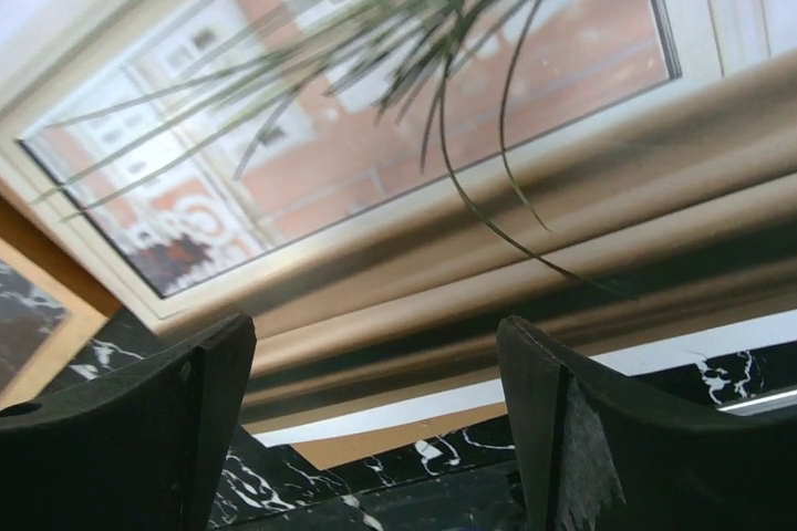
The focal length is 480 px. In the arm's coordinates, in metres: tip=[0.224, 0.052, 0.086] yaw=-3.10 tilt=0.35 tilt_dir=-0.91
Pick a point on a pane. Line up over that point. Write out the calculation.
Pane: at (199, 220)
Spot straight below the gripper: (413, 216)
Offset right in the image ≈ -0.105 m
Offset up in the image ≈ -0.012 m
Image right, in the arm's axes = (cos(yaw), sin(yaw)) = (cos(-3.10), sin(-3.10)) = (-0.999, -0.042)
Image up, in the arm's axes = (-sin(yaw), cos(yaw)) = (0.042, -0.999)
Move = offset right × image right + offset up × image up = -0.105 × (-0.999, -0.042) + (-0.012) × (0.042, -0.999) = (0.104, 0.016) m
New position = tip + move = (0.224, 0.052) + (0.104, 0.016) = (0.328, 0.068) m
Distance to move = √(0.104² + 0.016²) = 0.105 m
Lined up before the move (within 0.02 m)? 0.105 ≥ 0.02, so no
